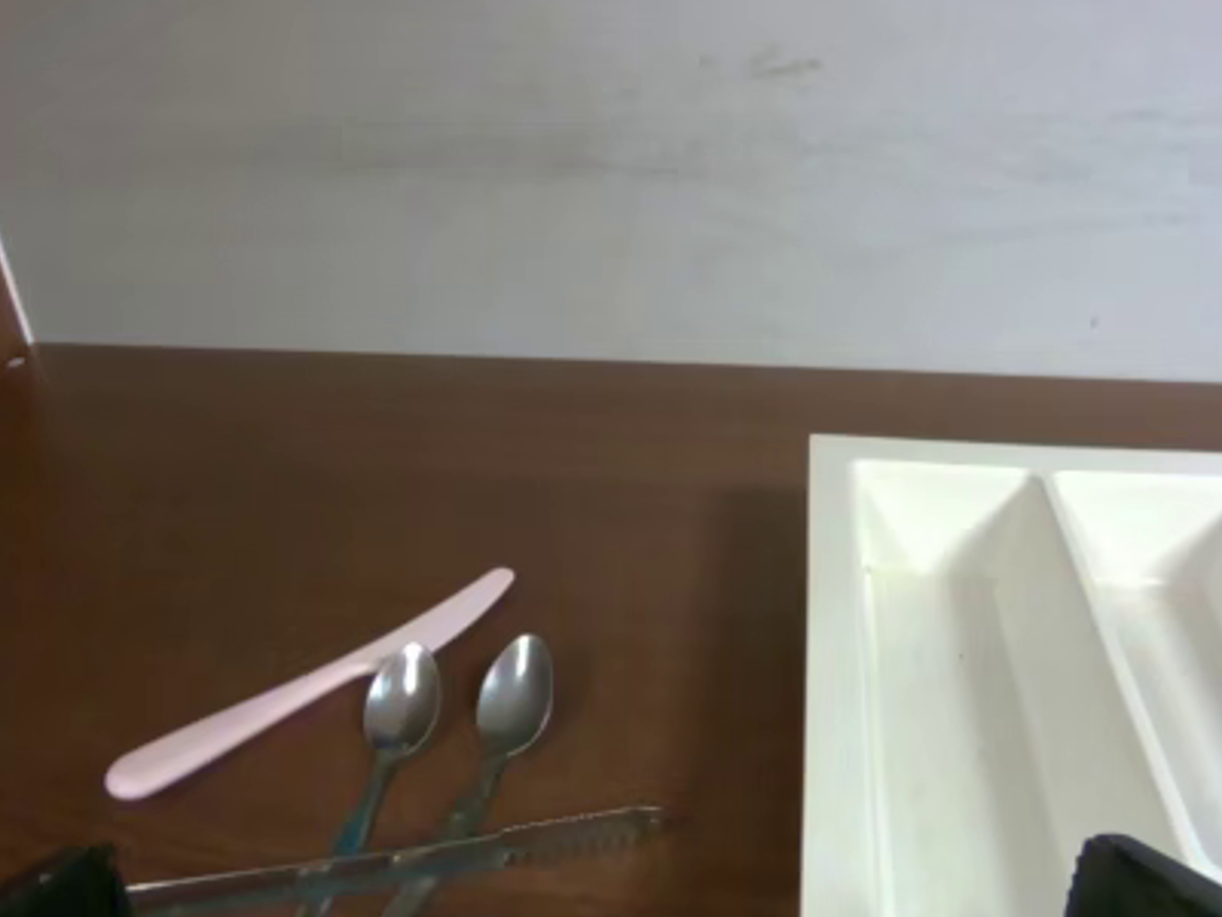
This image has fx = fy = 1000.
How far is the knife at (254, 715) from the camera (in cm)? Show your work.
Actual size ≈ 16.7 cm
Edge pixels: (108, 790), (506, 589)
Size in pixels = √((506 − 108)² + (790 − 589)²) = 446 px
Distance = focal length × actual size ÷ size in pixels = 1000 × 16.7 ÷ 446 = 37.4 cm
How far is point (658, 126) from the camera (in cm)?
54.7
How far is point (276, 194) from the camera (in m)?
0.608
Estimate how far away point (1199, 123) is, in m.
0.500
